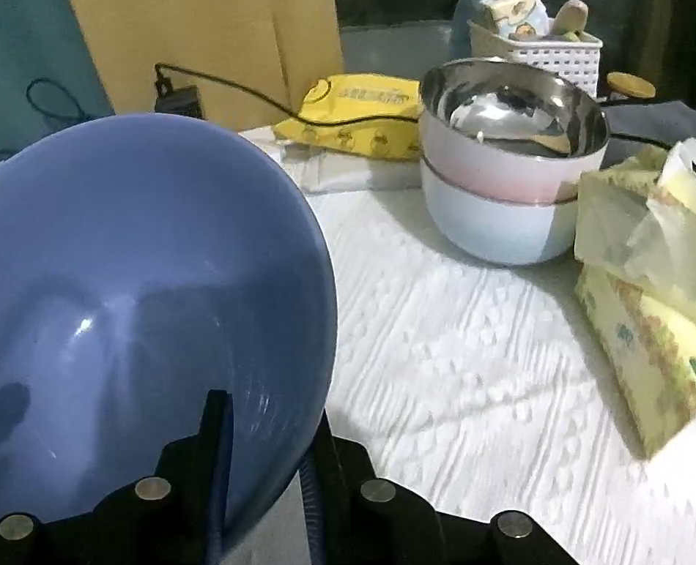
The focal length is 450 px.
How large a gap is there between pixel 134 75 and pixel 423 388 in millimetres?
349

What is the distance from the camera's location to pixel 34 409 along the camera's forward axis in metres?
0.148

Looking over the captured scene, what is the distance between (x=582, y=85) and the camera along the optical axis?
32.2 centimetres

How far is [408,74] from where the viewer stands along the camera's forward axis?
0.632 metres

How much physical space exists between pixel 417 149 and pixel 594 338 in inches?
7.48

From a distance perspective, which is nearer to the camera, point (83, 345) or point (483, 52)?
point (83, 345)

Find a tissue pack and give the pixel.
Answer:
[678,334]

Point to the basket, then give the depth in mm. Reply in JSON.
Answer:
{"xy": [538, 48], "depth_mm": 299}

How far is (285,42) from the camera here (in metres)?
0.359

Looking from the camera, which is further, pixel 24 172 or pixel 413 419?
pixel 413 419

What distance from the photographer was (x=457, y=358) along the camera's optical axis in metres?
0.241

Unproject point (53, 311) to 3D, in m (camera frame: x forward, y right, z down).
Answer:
(0.165, -0.126, 0.013)

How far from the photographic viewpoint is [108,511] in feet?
0.208

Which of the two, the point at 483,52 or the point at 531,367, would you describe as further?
the point at 483,52

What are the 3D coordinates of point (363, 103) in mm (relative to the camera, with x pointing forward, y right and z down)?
(346, 17, -144)

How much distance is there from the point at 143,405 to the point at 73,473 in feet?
0.139

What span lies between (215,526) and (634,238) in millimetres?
207

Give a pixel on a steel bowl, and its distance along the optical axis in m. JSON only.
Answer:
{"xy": [513, 114], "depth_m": 0.266}

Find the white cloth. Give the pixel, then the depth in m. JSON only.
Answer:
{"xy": [487, 361], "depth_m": 0.236}

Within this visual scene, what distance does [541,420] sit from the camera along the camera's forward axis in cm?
20.7

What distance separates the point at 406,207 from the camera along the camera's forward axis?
343mm
